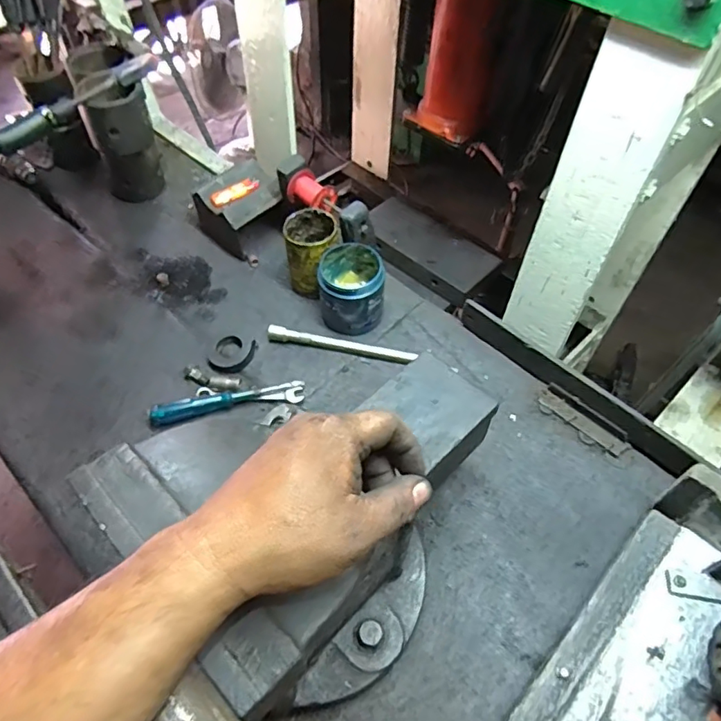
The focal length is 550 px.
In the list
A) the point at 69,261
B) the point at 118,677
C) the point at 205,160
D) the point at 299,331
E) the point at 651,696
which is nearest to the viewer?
the point at 118,677

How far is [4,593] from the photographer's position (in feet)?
1.085

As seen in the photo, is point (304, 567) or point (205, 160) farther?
point (205, 160)

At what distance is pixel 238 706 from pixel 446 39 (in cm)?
87.2

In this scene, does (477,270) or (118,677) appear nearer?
(118,677)

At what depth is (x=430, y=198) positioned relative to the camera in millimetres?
2409

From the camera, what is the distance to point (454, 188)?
235.5 centimetres

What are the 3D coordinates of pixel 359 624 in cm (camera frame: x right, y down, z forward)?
(-0.1, 26.0, 53.7)

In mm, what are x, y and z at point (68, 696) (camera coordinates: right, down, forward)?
(-129, 149, 241)

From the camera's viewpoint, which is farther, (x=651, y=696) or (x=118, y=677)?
(x=651, y=696)

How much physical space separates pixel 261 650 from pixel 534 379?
1.784ft

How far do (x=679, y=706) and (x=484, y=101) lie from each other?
2.707 feet

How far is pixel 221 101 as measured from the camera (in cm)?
236.5

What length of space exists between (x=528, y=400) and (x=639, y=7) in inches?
17.69

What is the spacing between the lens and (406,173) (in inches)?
94.37

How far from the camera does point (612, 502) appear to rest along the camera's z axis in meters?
0.672

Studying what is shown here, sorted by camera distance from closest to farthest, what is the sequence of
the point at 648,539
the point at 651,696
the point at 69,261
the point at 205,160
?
the point at 651,696 → the point at 648,539 → the point at 69,261 → the point at 205,160

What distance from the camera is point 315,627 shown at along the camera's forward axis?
1.101 feet

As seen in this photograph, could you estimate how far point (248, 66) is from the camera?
1.023m

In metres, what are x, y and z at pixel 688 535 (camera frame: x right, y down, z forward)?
(0.366, 0.195, 0.607)

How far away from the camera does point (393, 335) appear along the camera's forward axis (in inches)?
32.25

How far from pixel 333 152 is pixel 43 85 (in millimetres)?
1751

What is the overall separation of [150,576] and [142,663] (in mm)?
38
